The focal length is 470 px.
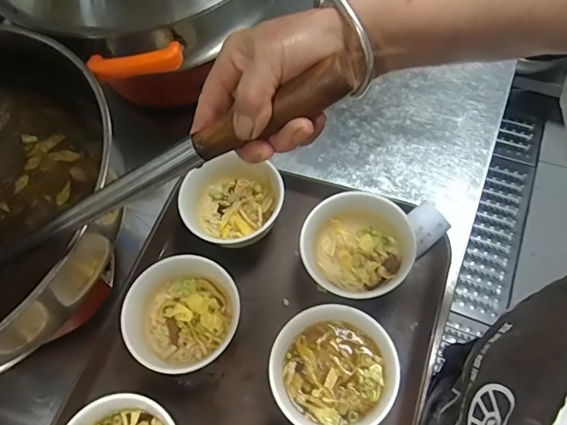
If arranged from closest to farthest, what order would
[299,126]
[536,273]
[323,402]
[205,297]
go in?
[299,126], [323,402], [205,297], [536,273]

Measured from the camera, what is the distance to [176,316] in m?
0.548

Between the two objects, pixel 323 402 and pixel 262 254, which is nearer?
pixel 323 402

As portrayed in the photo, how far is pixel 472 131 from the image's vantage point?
2.279ft

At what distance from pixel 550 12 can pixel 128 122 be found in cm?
65.3

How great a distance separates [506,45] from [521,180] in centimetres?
146.7

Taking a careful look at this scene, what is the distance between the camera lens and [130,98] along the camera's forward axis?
77.3cm

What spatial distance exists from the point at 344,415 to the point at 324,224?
8.69 inches

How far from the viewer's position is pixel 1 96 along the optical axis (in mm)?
582

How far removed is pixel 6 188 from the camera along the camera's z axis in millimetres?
523

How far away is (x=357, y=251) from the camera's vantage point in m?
0.564

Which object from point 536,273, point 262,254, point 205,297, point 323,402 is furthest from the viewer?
point 536,273

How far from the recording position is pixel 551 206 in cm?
157.0

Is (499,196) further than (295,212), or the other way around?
(499,196)

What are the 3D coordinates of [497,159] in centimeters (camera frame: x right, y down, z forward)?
(75.2, -18.6, 164.3)

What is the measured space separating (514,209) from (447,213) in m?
1.072

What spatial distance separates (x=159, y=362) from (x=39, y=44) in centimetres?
37.1

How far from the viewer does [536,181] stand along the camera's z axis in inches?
63.57

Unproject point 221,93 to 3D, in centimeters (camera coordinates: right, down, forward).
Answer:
(-4.1, -7.8, 30.6)

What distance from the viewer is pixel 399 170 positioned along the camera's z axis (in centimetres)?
67.3

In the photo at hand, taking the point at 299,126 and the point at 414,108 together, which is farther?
the point at 414,108

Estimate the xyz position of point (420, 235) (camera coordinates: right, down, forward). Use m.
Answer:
(0.170, 0.028, 0.580)

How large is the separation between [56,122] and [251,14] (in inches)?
12.43
